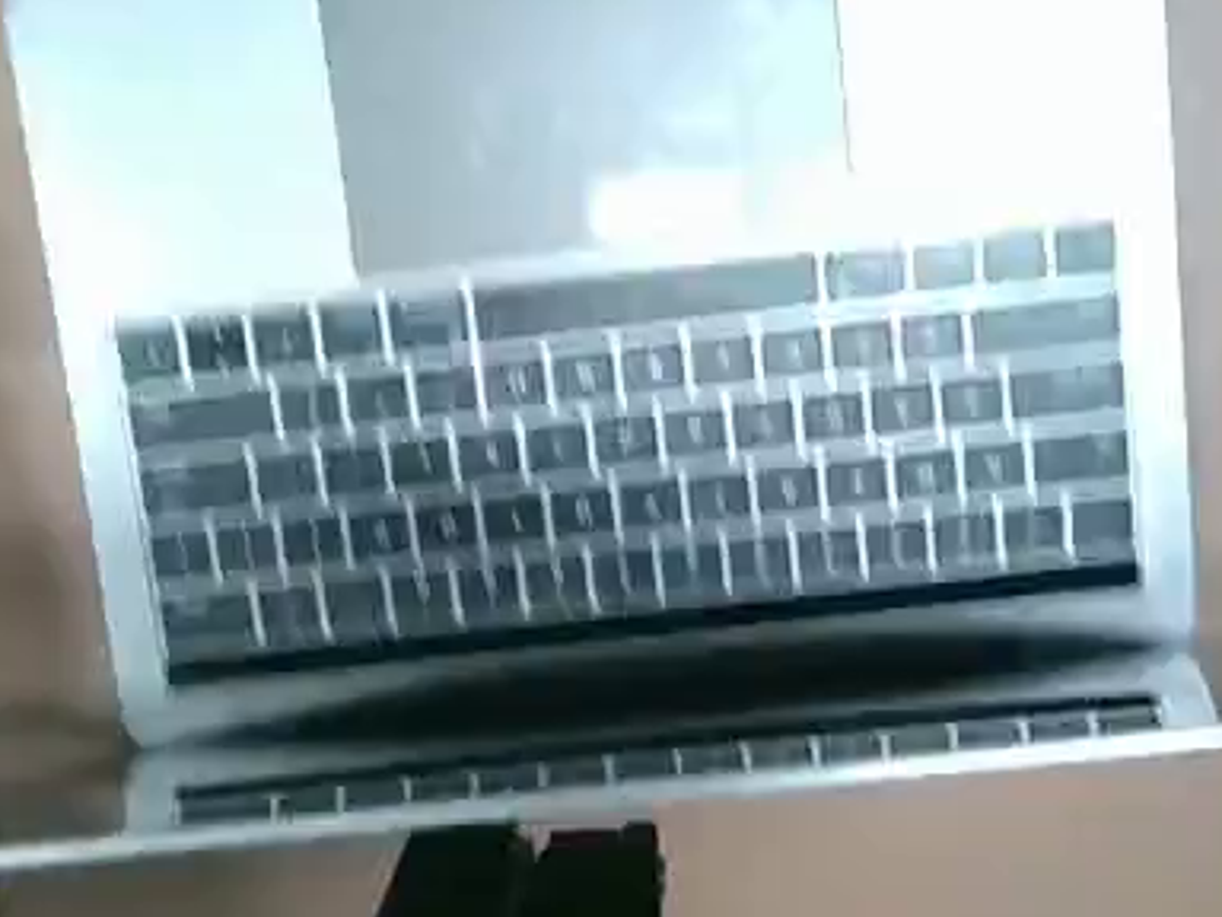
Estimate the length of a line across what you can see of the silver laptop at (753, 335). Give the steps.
True size: about 30.4 cm
Edges: (77, 420), (1176, 283)
Size in pixels = sqrt((1176 - 77)^2 + (420 - 283)^2) = 1108 px
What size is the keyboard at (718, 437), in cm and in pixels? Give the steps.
True size: about 27.4 cm
Edges: (141, 497), (1126, 396)
Size in pixels = sqrt((1126 - 141)^2 + (497 - 396)^2) = 990 px
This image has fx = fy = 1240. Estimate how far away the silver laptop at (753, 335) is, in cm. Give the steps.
Distance = focal length * true size / size in pixels = 1240 * 30.4 / 1108 = 34.0 cm
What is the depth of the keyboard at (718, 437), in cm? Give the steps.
Distance = focal length * true size / size in pixels = 1240 * 27.4 / 990 = 34.3 cm
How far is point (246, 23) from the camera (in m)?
0.327
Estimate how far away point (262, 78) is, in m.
0.329
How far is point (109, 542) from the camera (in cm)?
34.8
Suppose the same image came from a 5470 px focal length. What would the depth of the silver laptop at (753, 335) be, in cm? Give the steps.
Distance = focal length * true size / size in pixels = 5470 * 30.4 / 1108 = 150.1 cm
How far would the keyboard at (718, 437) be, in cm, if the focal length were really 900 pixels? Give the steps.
Distance = focal length * true size / size in pixels = 900 * 27.4 / 990 = 24.9 cm
